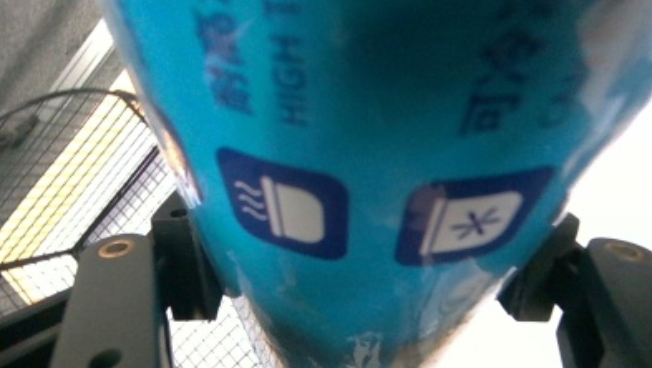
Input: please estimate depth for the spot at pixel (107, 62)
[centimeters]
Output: 99.5 cm
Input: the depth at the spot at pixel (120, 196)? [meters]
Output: 0.362 m
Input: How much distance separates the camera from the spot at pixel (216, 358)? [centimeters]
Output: 35.2 cm
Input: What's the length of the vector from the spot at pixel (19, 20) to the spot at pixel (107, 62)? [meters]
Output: 0.332 m
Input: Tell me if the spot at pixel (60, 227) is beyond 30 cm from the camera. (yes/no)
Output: yes
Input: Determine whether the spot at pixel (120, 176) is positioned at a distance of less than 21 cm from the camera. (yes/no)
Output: no
